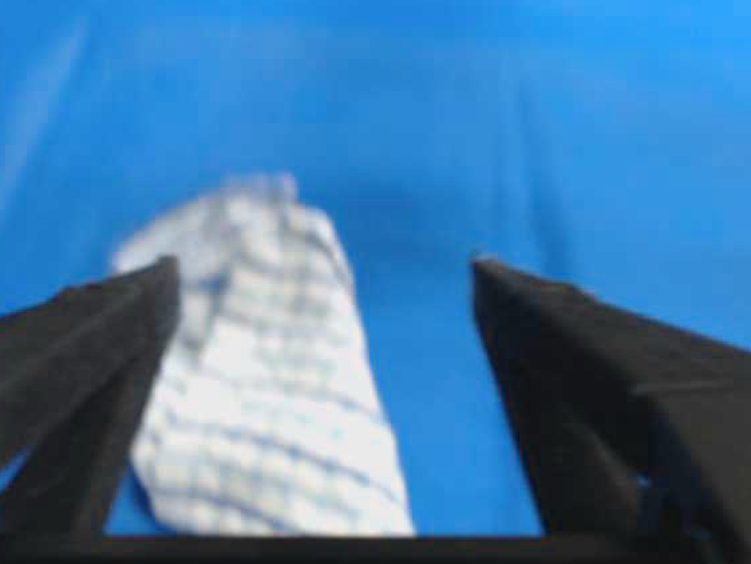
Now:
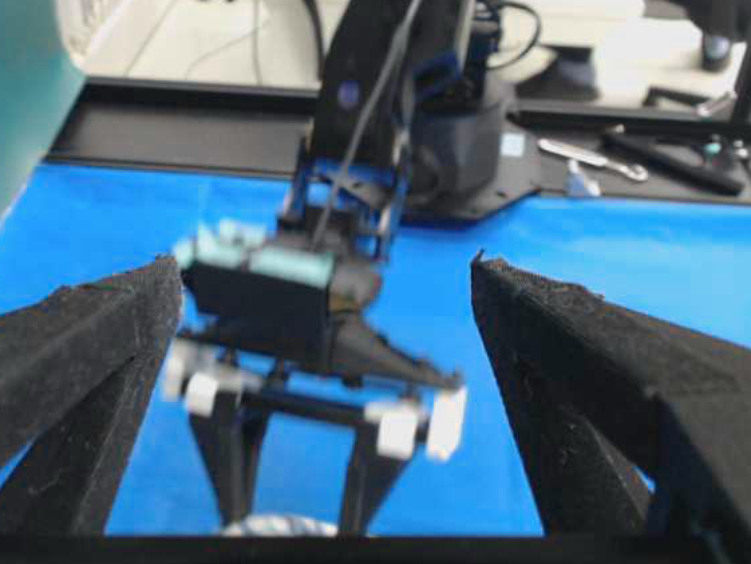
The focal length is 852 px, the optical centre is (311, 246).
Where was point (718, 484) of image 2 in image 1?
on the gripper
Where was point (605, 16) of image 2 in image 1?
out of view
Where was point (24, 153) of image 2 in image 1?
out of view
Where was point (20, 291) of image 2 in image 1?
out of view
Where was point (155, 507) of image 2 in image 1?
[89, 235]
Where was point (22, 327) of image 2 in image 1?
on the gripper
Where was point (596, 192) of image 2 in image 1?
out of view
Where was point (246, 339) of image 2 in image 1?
moved
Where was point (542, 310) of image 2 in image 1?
on the gripper
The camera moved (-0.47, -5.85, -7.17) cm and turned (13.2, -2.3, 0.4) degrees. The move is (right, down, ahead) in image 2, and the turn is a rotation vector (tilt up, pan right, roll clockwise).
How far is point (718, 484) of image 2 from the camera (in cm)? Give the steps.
In image 1: it moves with the camera, so can't triangulate
Estimated depth ≈ 8.7 cm
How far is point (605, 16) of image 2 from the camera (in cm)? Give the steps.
In image 1: out of view, so can't triangulate
Estimated depth ≈ 135.8 cm
